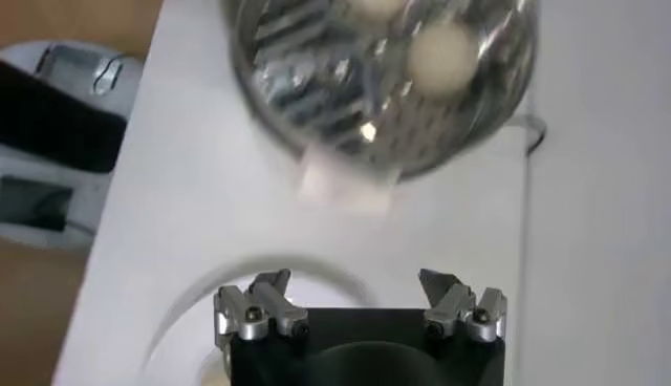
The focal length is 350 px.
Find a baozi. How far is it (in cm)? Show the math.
Position in the image: (440, 58)
Edges: (418, 35), (466, 83)
Size in pixels = √((466 - 418)² + (83 - 35)²) = 68 px
Physical size ≈ 7.1 cm
Depth = focal length · physical size / size in pixels = 350 · 7.1 / 68 = 36.5 cm
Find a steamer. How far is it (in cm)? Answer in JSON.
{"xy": [316, 95], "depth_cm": 35.4}
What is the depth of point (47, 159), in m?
0.85
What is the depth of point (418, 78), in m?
0.37
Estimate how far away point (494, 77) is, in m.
0.32
